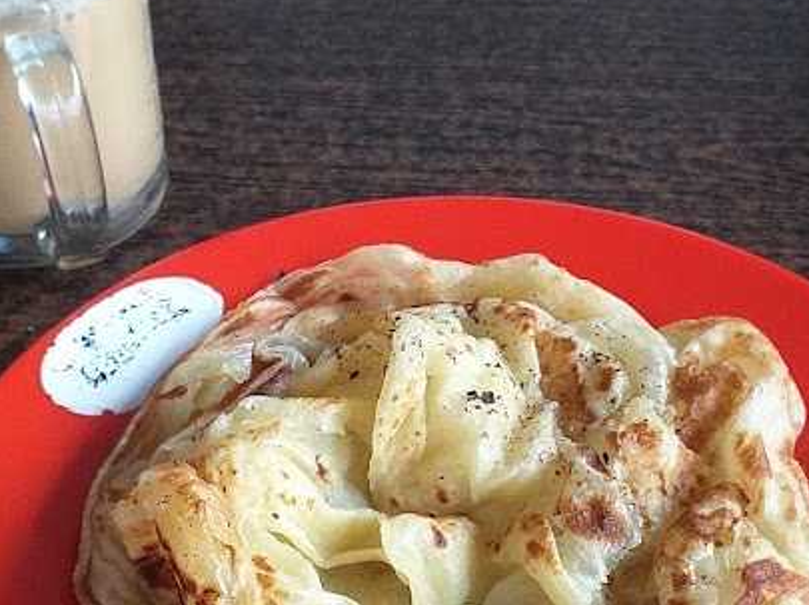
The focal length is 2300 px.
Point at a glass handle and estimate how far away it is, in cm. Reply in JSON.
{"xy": [62, 142], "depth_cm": 61.5}
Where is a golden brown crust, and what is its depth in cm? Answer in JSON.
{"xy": [540, 538], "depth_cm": 48.9}
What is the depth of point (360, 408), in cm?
51.5
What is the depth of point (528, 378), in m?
0.526
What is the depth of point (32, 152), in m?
0.618
